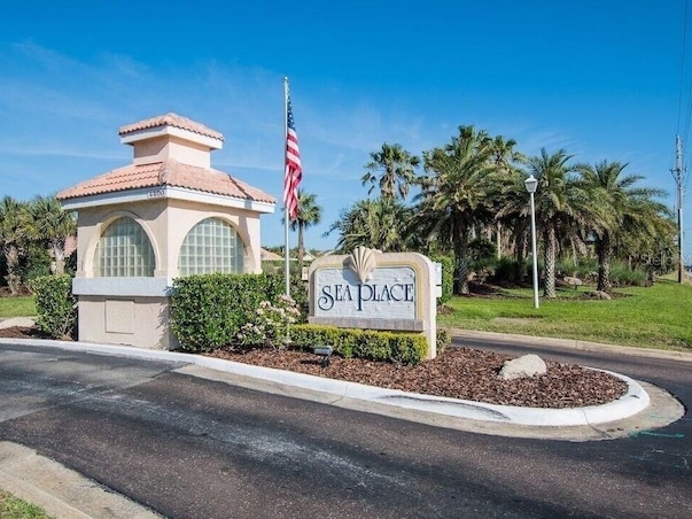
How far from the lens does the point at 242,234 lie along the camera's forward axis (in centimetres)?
1221

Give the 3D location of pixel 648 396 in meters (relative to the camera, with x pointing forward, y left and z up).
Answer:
(7.59, -4.35, -1.97)

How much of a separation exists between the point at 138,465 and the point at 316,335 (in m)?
4.76

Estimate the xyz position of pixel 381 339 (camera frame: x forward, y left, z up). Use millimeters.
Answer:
(8717, -588, -1321)

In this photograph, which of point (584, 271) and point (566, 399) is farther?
point (584, 271)

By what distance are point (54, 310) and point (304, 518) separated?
10475 millimetres

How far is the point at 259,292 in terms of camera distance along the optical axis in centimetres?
1065

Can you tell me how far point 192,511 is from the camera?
4.05 meters

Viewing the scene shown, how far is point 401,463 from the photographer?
495 cm

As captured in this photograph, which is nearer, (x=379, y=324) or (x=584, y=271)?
(x=379, y=324)

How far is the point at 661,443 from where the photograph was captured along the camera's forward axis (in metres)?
5.58

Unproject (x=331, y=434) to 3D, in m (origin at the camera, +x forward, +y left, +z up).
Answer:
(5.73, 0.16, -1.91)

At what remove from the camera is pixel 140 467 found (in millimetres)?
4860

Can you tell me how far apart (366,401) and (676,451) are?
352cm

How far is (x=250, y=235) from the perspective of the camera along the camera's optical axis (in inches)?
486

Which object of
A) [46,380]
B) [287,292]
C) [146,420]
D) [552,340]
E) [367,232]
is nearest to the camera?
[146,420]

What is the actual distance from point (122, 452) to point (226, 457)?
1.08 metres

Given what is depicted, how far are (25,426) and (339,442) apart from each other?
3.62m

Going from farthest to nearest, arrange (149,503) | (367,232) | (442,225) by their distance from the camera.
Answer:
(367,232) → (442,225) → (149,503)

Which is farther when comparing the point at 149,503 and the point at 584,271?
the point at 584,271

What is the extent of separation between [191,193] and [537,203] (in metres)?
18.3

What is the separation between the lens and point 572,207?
79.4 ft

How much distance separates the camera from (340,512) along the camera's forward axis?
158 inches
